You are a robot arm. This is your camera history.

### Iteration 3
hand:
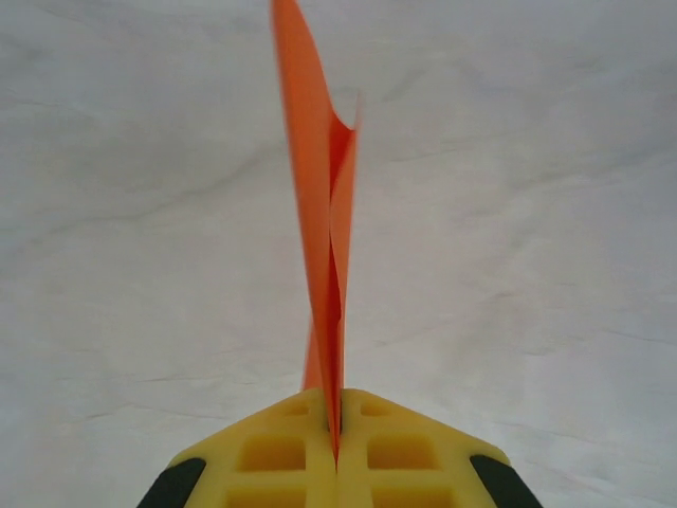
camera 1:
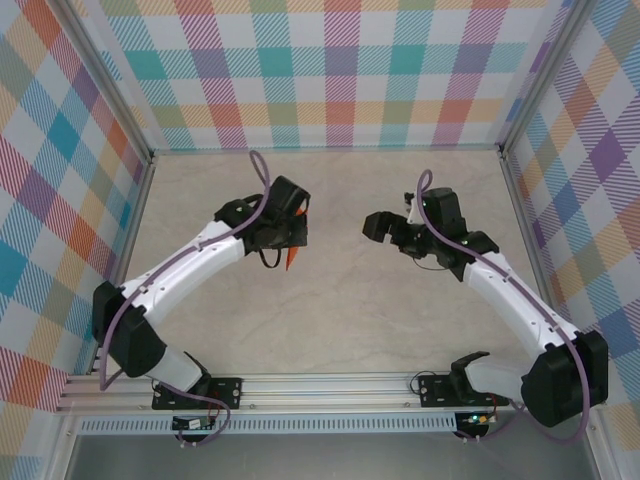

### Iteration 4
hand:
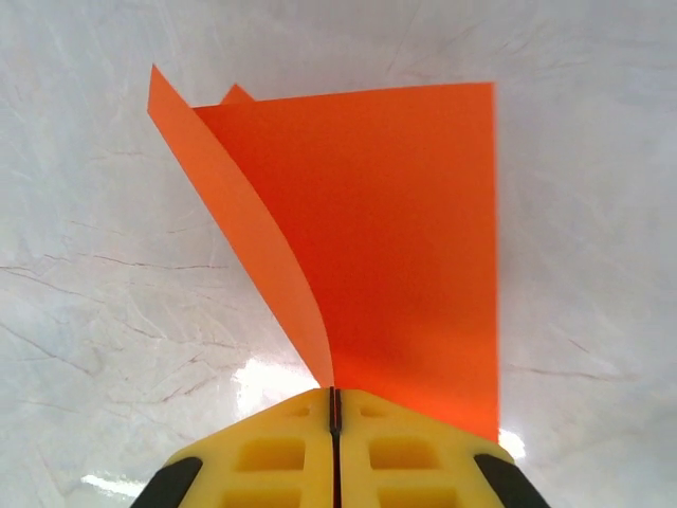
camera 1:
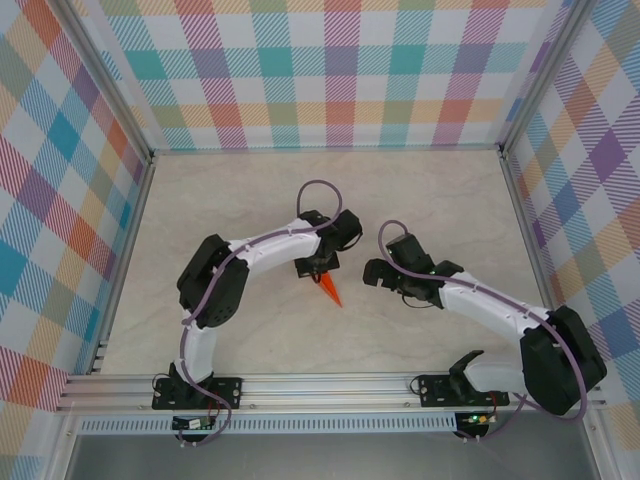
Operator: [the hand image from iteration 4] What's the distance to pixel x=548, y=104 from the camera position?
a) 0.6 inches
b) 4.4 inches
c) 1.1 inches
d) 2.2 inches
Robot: b) 4.4 inches
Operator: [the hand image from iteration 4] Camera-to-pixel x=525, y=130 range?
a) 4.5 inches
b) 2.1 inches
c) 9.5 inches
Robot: a) 4.5 inches
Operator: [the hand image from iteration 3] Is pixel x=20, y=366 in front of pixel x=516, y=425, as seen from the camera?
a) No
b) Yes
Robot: b) Yes
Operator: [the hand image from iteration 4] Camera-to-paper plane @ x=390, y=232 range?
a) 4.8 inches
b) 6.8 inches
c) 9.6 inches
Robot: a) 4.8 inches
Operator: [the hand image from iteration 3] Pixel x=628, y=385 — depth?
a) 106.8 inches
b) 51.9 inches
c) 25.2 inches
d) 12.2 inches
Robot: d) 12.2 inches
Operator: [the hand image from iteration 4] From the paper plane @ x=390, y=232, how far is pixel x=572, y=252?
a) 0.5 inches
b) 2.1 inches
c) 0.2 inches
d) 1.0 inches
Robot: b) 2.1 inches
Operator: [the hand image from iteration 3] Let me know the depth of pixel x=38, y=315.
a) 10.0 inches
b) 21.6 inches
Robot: a) 10.0 inches
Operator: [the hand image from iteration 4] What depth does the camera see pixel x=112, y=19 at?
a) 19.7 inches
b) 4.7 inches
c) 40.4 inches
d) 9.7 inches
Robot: b) 4.7 inches
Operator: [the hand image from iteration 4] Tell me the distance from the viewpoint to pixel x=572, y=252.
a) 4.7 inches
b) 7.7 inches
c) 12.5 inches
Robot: a) 4.7 inches
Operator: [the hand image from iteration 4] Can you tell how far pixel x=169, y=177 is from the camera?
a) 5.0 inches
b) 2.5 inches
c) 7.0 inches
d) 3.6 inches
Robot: a) 5.0 inches
